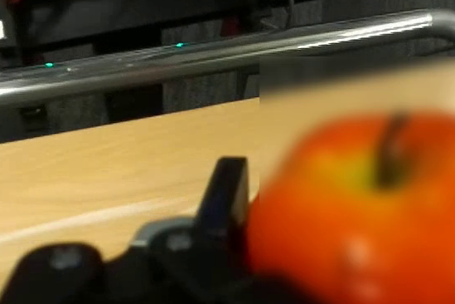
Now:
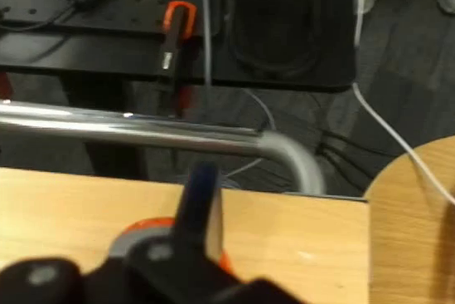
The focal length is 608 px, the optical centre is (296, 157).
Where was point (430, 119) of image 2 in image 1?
hidden
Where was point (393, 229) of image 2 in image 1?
out of view
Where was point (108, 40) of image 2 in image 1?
out of view
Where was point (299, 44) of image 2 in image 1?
out of view
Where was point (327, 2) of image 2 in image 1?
out of view
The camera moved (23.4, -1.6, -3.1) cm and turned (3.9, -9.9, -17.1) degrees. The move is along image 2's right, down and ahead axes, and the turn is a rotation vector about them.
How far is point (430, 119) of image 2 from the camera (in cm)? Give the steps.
Match in image 1: hidden, so can't triangulate
Depth ≈ 155.7 cm
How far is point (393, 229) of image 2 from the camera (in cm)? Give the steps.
Match in image 1: out of view, so can't triangulate
Depth ≈ 53.7 cm
